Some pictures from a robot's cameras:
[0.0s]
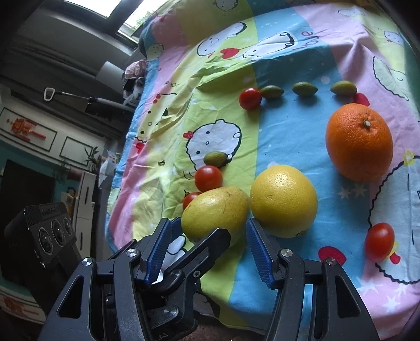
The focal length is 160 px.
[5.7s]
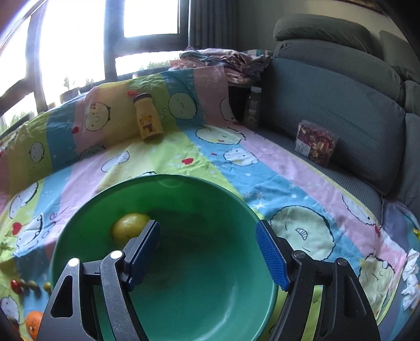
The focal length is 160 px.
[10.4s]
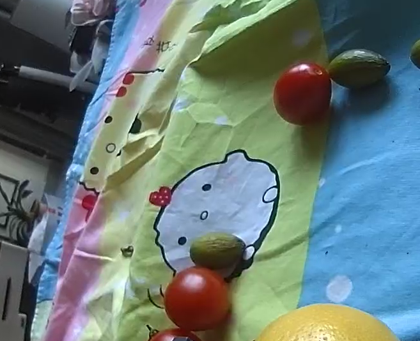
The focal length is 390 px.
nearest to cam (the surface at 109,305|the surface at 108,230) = surface at 109,305
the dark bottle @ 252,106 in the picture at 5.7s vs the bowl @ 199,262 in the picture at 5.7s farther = dark bottle
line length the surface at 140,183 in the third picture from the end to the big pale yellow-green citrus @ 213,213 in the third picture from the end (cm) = 23.4
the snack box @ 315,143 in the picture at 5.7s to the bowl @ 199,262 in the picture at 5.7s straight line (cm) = 41.5
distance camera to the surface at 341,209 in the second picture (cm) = 24.0
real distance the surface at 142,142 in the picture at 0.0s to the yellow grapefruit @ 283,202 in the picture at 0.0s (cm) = 35.2
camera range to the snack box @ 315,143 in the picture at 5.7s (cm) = 37.1
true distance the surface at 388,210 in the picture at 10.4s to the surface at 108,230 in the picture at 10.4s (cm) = 25.8
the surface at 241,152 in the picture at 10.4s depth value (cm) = 22.1
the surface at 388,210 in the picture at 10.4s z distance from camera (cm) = 13.6
